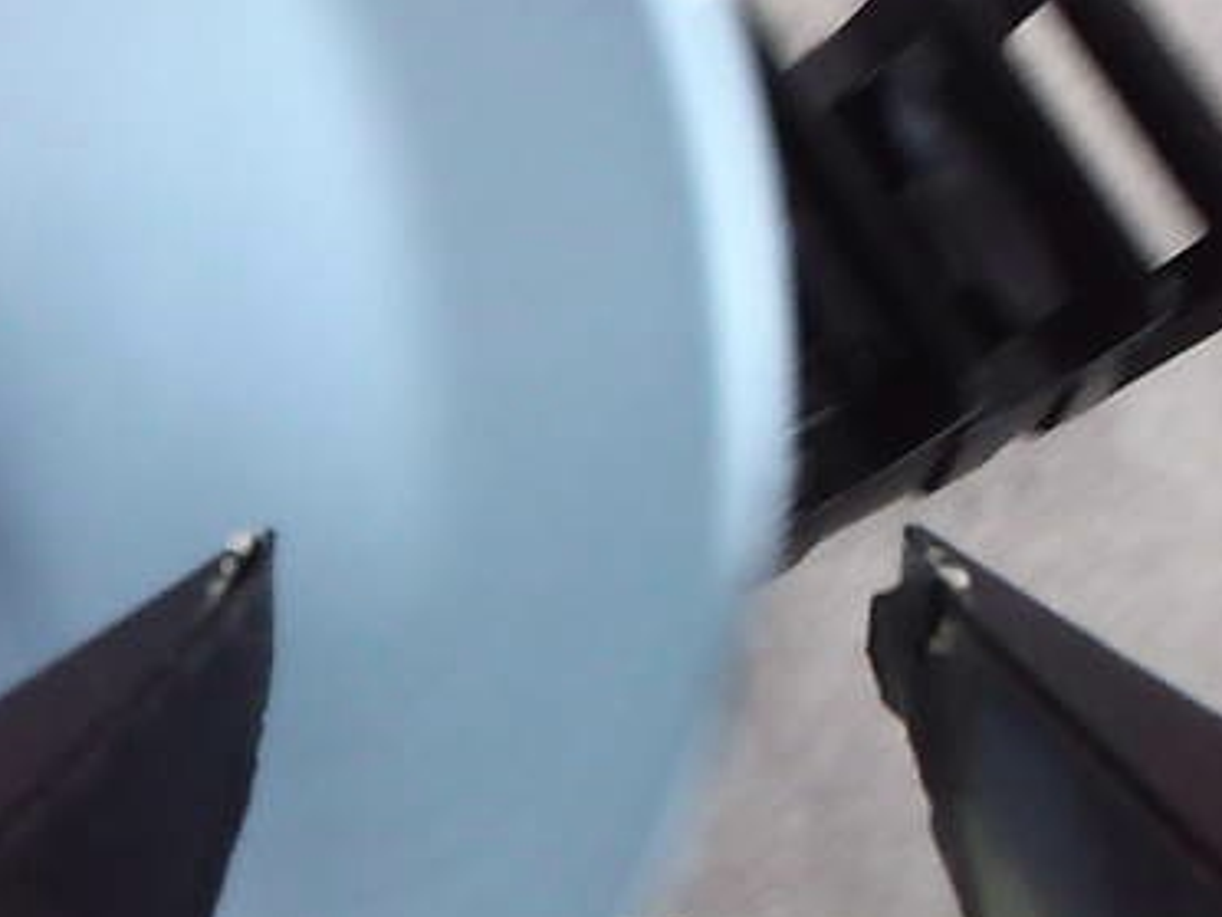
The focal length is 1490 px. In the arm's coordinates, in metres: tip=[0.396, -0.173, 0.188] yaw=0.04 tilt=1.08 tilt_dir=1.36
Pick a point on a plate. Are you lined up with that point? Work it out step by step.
Plate: at (192, 113)
Spot straight below the gripper: (394, 779)
Error right in the image ≈ -0.039 m
Error up in the image ≈ 0.081 m
Image right, in the arm's axes = (cos(yaw), sin(yaw)) = (cos(0.04), sin(0.04)) = (0.999, 0.040)
Image up, in the arm's axes = (-sin(yaw), cos(yaw)) = (-0.040, 0.999)
Move = error right × image right + error up × image up = -0.039 × (0.999, 0.040) + 0.081 × (-0.040, 0.999) = (-0.042, 0.079) m
Target = tip + move = (0.396, -0.173) + (-0.042, 0.079) = (0.354, -0.094) m
Distance to move = √((-0.042)² + 0.079²) = 0.089 m
Lined up (within 0.02 m)? 0.089 ≥ 0.02, so no
